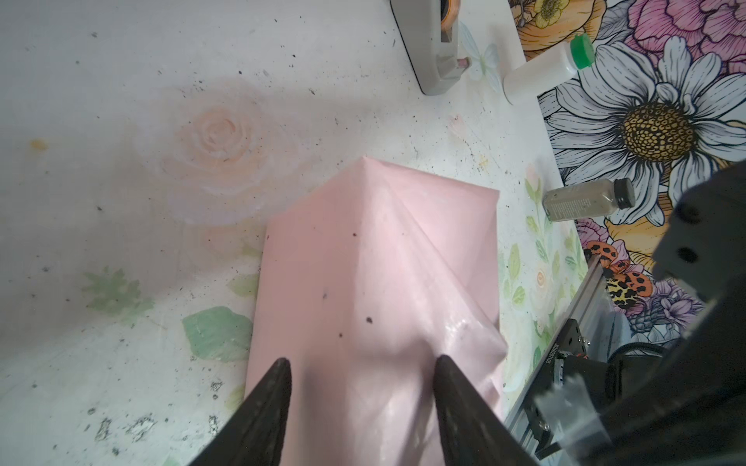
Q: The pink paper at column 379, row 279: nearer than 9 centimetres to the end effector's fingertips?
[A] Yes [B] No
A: [A] Yes
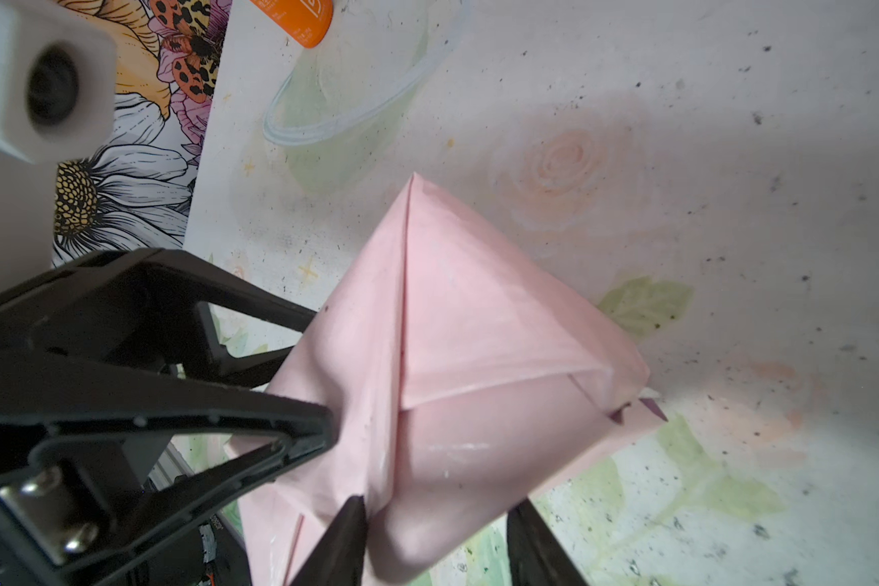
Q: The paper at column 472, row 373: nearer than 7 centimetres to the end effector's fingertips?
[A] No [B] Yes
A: [B] Yes
